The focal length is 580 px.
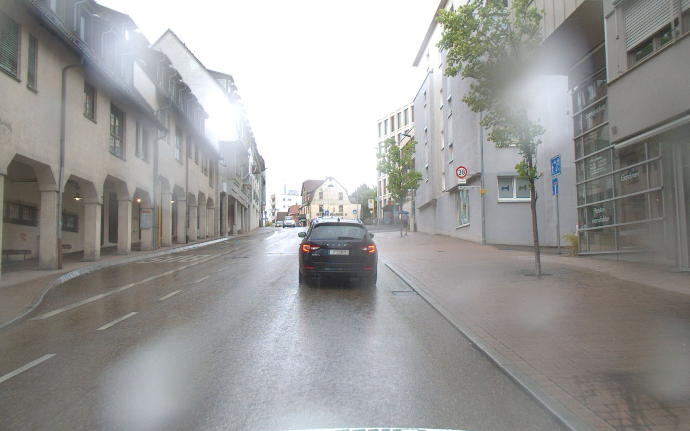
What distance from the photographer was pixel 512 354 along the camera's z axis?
6464 millimetres

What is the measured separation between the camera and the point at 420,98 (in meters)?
46.6

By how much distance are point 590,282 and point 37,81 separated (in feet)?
50.6

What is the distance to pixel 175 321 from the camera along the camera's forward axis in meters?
8.81

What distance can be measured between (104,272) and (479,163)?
18671 millimetres

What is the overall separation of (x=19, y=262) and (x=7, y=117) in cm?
810

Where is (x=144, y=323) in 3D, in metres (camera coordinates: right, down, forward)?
(-2.98, 1.53, 8.72)

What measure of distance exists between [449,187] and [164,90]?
58.2 ft

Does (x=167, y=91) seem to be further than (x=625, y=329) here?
Yes

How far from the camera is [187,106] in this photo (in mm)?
39429

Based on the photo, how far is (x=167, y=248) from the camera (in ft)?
100

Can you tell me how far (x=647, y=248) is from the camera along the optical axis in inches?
585

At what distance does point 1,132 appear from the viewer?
14.7m

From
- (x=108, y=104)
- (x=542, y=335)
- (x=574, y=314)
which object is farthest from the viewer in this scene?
(x=108, y=104)

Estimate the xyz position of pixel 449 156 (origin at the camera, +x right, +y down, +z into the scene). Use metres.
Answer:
(6.50, -3.52, 36.44)

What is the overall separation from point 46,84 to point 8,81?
2247 millimetres

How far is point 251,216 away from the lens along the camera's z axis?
6499 cm

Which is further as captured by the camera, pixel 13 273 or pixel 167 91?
pixel 167 91

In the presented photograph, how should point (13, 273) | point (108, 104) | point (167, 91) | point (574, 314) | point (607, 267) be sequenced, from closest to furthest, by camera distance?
point (574, 314), point (607, 267), point (13, 273), point (108, 104), point (167, 91)

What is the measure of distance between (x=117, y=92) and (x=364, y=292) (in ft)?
53.0

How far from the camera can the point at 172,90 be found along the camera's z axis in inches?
1397

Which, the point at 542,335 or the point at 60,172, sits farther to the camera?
the point at 60,172

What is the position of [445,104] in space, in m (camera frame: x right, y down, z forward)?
(6.43, -6.78, 37.22)
